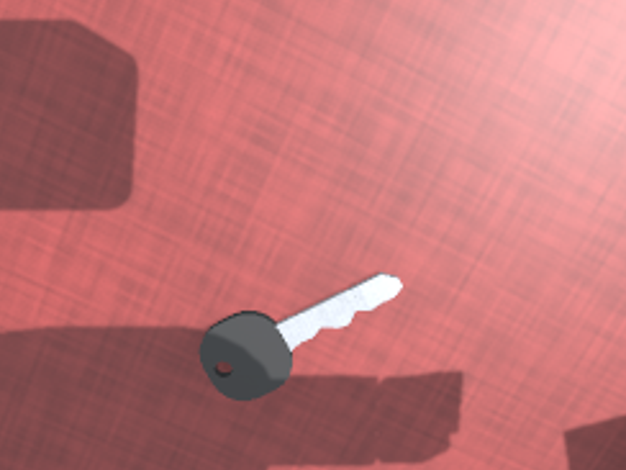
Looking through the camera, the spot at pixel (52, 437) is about 181 mm away.
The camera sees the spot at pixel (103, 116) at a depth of 166 mm.
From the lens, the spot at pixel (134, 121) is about 166 mm away.
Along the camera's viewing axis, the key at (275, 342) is 171 mm out.
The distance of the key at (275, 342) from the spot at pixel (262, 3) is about 72 mm.
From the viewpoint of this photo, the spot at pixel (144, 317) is 174 mm away.
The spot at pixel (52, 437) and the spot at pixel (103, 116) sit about 78 mm from each other.
